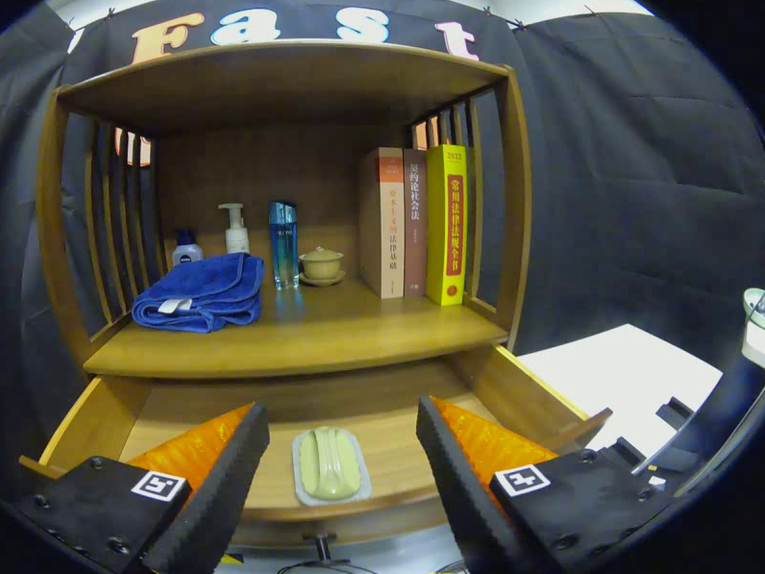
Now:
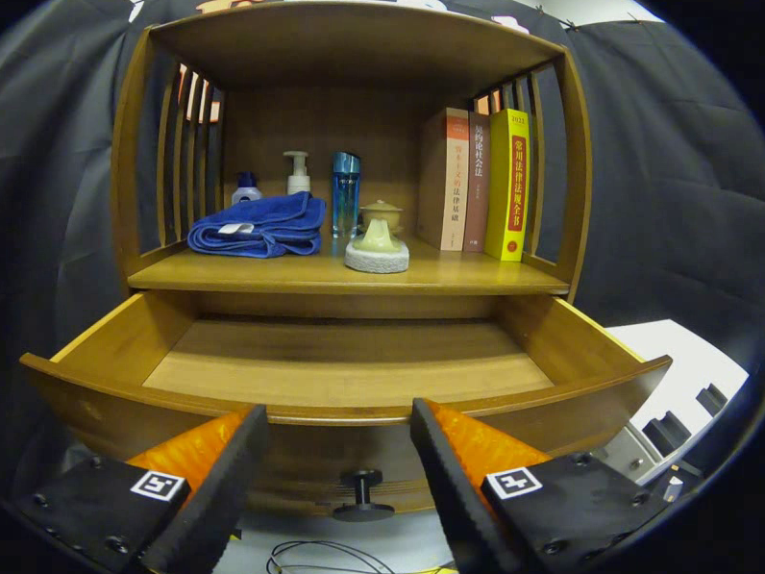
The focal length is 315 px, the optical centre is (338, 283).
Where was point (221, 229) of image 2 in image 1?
[161, 307]
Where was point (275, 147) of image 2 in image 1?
[210, 197]
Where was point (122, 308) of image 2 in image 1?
[85, 397]
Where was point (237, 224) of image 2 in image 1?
[176, 300]
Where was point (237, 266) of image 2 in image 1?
[181, 346]
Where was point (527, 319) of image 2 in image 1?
[471, 363]
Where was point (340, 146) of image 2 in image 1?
[275, 191]
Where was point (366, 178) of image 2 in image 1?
[304, 224]
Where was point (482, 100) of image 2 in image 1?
[420, 128]
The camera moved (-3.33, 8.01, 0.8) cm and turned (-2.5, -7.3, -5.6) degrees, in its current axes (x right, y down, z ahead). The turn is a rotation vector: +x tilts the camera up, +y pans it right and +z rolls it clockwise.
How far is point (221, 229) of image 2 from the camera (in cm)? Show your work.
Match in image 1: (161, 307)
Lens distortion: too large to triangulate
Depth by eye: about 39.7 cm
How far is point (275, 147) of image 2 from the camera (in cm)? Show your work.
Match in image 1: (210, 197)
Lens distortion: too large to triangulate
Depth by eye: about 59.6 cm
